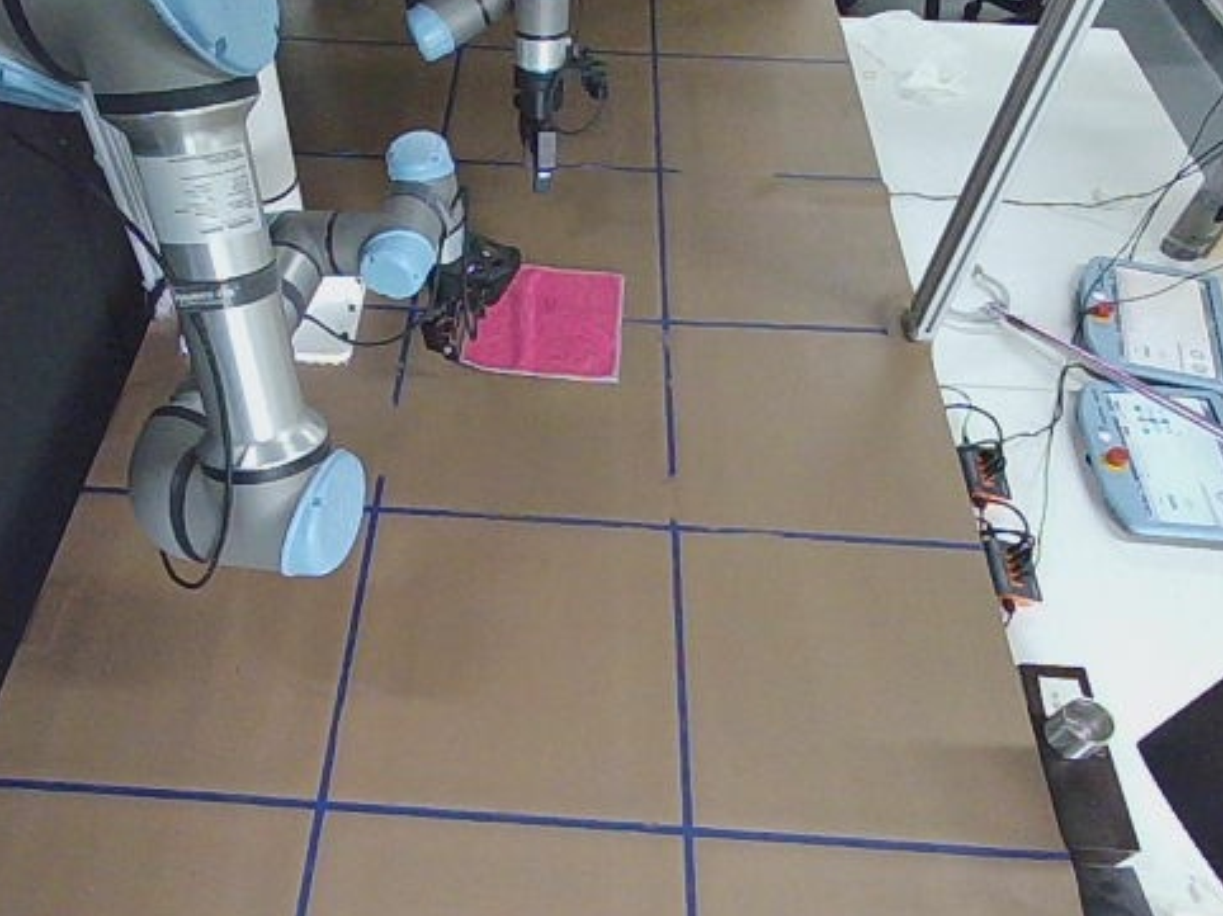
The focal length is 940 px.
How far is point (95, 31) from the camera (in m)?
0.613
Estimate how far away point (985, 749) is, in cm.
106.0
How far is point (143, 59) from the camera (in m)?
0.616
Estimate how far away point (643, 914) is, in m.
0.957
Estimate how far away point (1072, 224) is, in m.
1.782
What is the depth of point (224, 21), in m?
0.608
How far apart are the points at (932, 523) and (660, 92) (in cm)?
109.1
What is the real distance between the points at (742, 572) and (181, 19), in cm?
87.2
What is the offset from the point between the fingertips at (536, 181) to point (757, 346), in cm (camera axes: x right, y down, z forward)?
33.8, 26.9, -3.8
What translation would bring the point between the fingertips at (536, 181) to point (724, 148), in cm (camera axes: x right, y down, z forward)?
36.0, -16.2, 26.1
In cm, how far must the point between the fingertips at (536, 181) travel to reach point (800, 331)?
47.6
